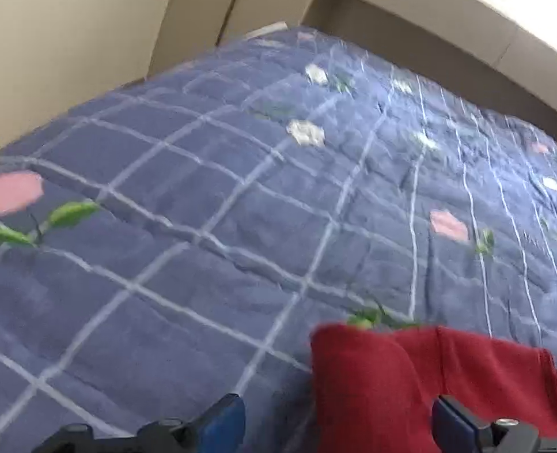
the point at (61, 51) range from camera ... 111.3 cm
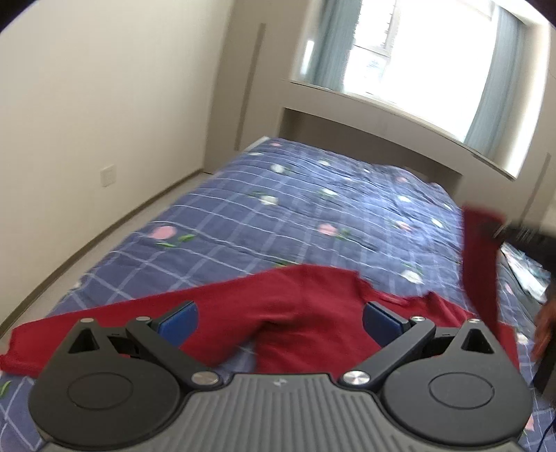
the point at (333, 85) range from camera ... 179.3 cm
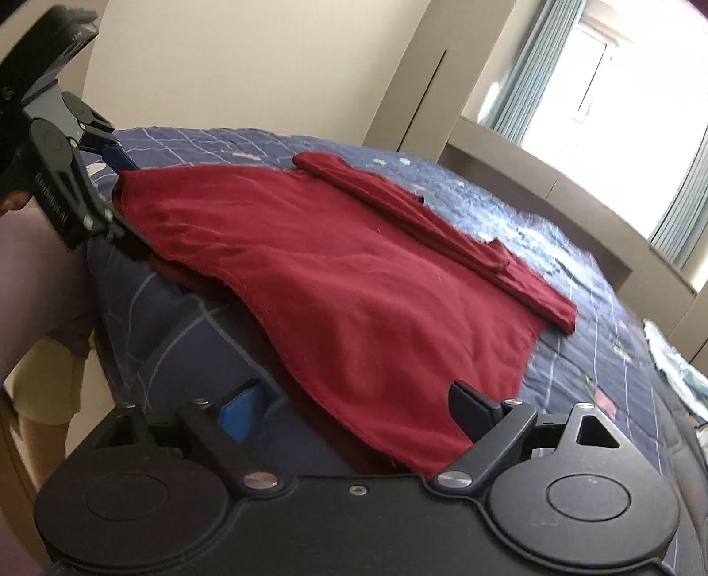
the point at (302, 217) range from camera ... 34.1 cm
